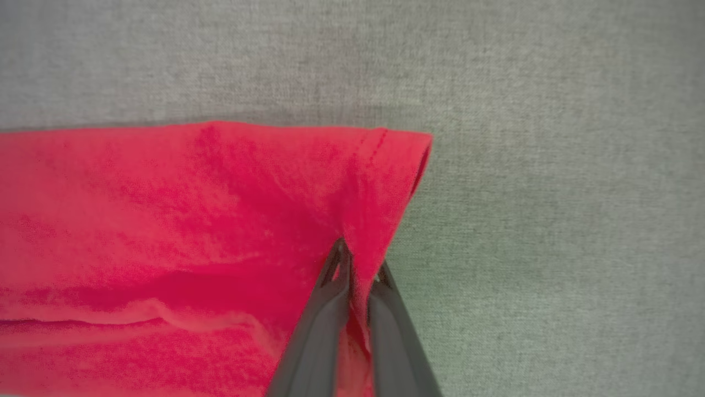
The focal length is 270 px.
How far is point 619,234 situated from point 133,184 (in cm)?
20.7

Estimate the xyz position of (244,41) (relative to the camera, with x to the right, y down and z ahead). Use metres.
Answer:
(-0.043, -0.064, 0.109)

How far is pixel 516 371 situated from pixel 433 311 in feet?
0.159

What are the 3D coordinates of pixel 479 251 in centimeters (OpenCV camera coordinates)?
(5.5, 2.3, 11.6)

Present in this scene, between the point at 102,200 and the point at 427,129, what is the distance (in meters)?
0.136

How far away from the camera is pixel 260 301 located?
111mm

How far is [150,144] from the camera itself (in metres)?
0.105

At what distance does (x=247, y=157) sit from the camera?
0.100m

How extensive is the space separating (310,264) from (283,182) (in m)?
0.034

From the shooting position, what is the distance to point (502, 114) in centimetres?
11.1

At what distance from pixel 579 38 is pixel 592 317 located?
0.401 feet

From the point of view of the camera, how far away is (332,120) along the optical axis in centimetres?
11.1

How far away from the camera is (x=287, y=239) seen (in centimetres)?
10.9

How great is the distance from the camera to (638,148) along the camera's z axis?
11.4cm

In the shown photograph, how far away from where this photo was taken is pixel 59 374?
0.117m

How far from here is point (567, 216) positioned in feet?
0.378

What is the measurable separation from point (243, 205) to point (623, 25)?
180mm

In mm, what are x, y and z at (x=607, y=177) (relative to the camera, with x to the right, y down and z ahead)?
(111, -10, 114)
